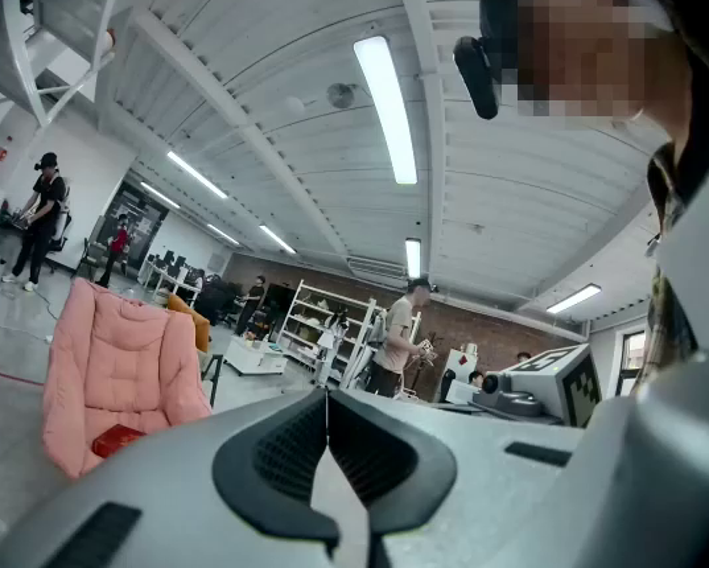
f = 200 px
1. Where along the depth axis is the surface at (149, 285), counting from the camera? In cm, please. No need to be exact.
Looks like 358 cm.
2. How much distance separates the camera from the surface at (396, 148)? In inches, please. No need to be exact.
The camera is 56 in from the surface at (396, 148).
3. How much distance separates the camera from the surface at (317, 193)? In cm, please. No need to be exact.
That's 295 cm.
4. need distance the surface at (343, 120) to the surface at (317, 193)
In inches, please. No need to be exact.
roughly 55 in
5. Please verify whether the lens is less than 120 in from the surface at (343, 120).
Yes.
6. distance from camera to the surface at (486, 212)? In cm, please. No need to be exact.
211 cm from the camera.
